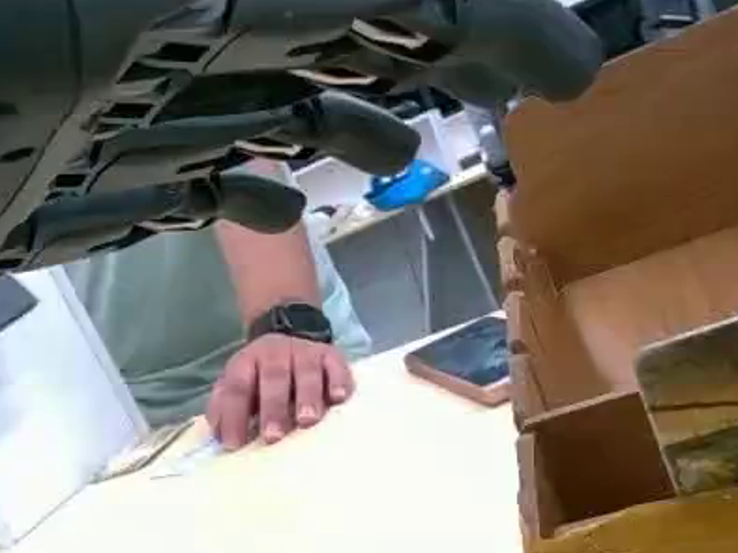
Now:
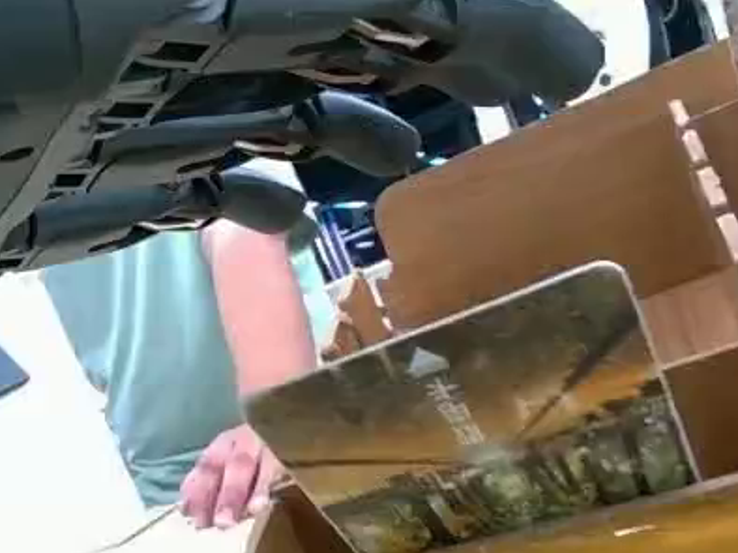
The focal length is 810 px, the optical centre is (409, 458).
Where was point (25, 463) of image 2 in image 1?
[31, 389]
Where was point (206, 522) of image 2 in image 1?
[241, 440]
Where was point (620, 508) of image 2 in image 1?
out of view
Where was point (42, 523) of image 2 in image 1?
[55, 450]
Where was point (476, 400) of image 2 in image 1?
out of view
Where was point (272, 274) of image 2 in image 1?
hidden
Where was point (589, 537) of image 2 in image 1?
out of view
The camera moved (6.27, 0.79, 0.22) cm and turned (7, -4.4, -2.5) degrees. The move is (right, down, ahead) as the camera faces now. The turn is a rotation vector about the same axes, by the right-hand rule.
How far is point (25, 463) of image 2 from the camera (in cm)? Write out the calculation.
Same point in image 1: (31, 389)
Lens distortion: small
With the camera's turn undone = (31, 389) rotated by (-7, 4.4, 2.5) degrees = (107, 474)
Disparity in x = 107 − 25 = 82 px
Pixels from centre = 107 − 409 = -302 px
Depth = (focal length × move right − pixels from centre × move ahead) ÷ disparity = (810 × 6.27 − (-302) × 0.22) ÷ 82 = (5078.7 − (-66.44)) ÷ 82 = 5145.14 ÷ 82 = 62.7 cm
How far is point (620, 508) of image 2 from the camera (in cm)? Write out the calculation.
Same point in image 1: out of view, so can't triangulate
Depth by eye ≈ 11.2 cm
